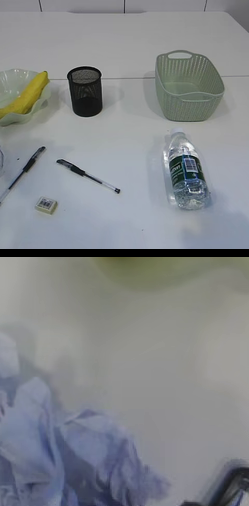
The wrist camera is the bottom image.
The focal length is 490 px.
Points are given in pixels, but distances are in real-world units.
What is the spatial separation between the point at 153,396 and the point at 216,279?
0.233 ft

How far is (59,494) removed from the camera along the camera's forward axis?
0.492ft

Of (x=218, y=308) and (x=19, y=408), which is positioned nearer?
(x=19, y=408)

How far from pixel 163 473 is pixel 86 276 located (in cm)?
9.8

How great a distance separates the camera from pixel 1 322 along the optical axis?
0.207 metres

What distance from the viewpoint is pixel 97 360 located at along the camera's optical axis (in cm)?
22.5

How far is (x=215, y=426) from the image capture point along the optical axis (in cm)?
25.0

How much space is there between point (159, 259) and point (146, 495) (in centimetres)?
9.3

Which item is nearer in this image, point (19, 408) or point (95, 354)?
point (19, 408)

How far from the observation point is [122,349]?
0.761 ft

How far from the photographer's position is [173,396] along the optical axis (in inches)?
9.50

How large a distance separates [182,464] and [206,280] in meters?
0.093

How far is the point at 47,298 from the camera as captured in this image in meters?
0.218

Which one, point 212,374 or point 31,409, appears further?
point 212,374

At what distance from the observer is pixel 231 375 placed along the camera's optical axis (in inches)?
10.17

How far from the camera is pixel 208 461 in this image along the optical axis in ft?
0.804

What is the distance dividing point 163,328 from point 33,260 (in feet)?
0.230

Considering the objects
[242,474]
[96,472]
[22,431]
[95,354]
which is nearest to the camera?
[22,431]

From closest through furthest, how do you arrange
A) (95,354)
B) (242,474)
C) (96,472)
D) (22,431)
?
(22,431), (96,472), (95,354), (242,474)

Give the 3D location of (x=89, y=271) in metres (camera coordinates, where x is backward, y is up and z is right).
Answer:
(-0.229, 0.050, -0.016)

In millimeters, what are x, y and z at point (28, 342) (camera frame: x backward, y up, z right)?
(-211, 17, -41)

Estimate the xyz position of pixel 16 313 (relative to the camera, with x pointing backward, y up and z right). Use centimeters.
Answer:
(-21.0, 3.0, -4.6)

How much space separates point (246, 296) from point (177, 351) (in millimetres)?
52
